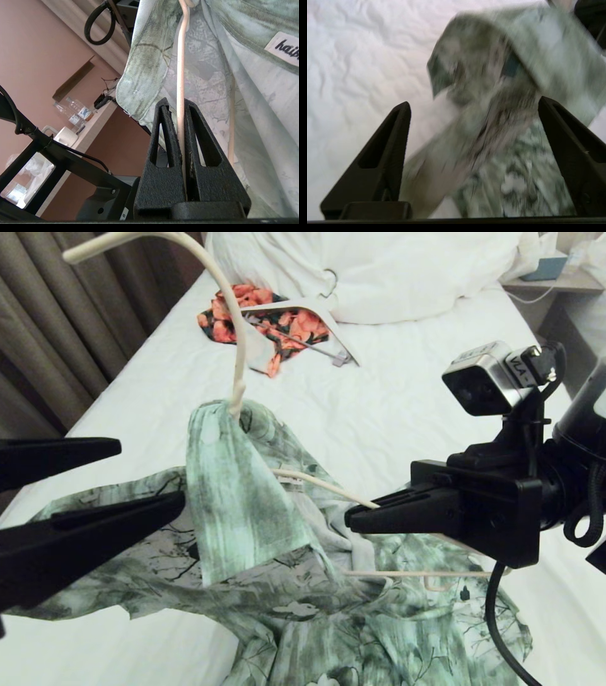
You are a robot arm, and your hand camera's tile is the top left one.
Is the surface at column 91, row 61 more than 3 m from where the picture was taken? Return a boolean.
false
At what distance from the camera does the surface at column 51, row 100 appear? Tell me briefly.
1.3 m, roughly.
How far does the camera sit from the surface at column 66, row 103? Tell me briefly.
Roughly 1.3 m.
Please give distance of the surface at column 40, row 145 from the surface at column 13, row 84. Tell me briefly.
I'd say 1.2 m.
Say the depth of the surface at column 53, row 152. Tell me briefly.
0.3 m.
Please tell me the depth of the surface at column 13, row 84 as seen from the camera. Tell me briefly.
Approximately 1.2 m.
